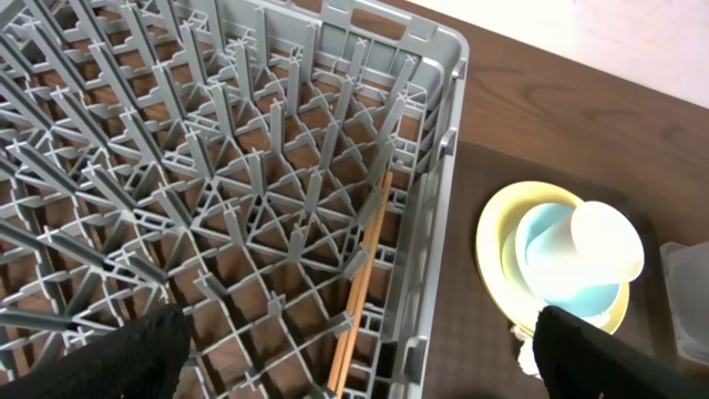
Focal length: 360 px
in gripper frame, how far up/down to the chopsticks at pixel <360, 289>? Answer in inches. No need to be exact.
down 6 in

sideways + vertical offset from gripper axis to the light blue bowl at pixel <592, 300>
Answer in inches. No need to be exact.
right 9 in / down 7 in

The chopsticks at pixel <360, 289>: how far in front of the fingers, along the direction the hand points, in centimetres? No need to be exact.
around 19 cm

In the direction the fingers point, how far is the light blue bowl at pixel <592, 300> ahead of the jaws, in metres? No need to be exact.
around 0.20 m

